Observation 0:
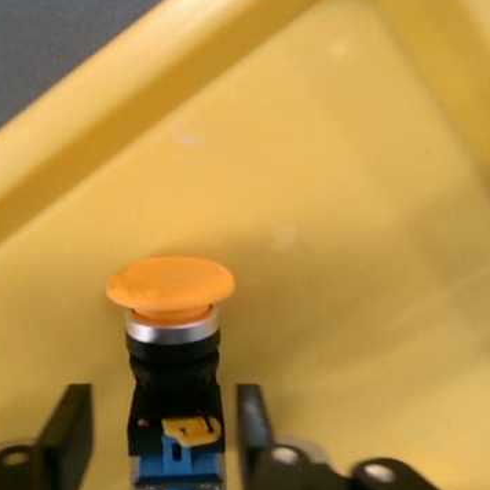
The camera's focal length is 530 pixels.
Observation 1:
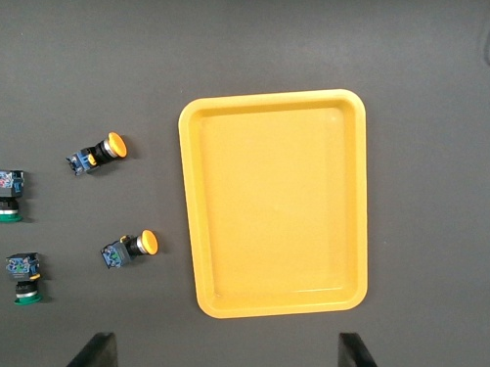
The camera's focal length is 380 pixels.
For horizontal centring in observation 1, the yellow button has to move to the right.
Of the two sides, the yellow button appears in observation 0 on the left.
